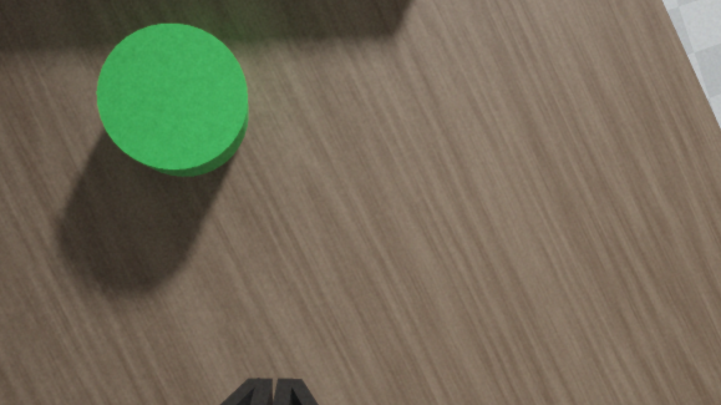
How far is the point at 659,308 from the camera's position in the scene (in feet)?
0.375

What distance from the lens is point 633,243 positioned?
11.4cm

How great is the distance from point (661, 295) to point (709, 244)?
1.3cm

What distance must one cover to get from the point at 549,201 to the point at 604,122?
1.8 cm

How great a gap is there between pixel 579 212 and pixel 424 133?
1.25 inches

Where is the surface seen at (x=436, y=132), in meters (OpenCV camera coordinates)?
(0.013, -0.012, 0.108)

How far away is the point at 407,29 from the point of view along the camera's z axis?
108 millimetres

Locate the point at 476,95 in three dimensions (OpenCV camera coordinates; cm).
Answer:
(2.0, -1.9, 11.0)

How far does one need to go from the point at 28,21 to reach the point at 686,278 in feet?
0.399

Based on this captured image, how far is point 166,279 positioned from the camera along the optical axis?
10.0cm

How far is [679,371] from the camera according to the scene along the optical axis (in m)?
0.115

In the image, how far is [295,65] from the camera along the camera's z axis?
0.104 metres

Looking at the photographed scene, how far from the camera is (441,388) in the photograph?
0.107 metres

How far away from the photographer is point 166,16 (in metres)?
0.101
